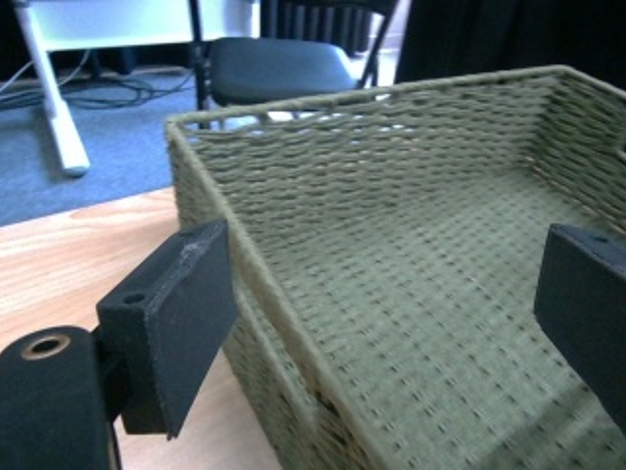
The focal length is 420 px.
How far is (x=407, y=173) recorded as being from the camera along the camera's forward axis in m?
0.363

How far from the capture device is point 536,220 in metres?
0.395

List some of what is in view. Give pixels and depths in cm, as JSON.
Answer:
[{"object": "basket", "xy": [439, 294], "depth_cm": 31.4}]

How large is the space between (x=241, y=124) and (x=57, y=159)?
141.1 centimetres

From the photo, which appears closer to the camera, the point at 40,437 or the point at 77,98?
the point at 40,437

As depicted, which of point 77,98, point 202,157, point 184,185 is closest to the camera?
point 184,185

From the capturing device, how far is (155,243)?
1.095ft

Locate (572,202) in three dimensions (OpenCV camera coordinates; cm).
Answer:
(26.8, -3.3, 41.7)

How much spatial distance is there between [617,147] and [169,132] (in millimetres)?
384

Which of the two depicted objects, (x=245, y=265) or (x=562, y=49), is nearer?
(x=245, y=265)

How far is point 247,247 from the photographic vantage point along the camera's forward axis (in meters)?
0.167

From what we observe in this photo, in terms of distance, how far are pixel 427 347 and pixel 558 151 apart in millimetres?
276

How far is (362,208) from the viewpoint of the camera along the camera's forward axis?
361mm

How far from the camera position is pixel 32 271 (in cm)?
30.5

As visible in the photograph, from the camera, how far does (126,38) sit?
1.594 meters

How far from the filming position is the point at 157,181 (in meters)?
1.390

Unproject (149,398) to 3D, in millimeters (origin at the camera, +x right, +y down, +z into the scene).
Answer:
(-26, 26, 69)

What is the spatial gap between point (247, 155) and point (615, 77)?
1224 millimetres
